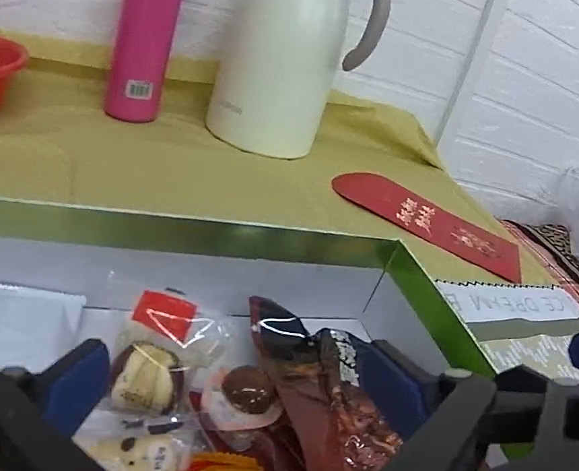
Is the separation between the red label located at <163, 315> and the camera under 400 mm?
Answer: Yes
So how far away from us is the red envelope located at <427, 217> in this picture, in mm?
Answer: 542
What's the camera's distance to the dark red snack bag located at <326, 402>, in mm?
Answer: 216
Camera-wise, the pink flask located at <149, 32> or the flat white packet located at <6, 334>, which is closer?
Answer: flat white packet
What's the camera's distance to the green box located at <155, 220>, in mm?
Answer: 252
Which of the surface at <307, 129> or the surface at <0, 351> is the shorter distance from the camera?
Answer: surface at <0, 351>
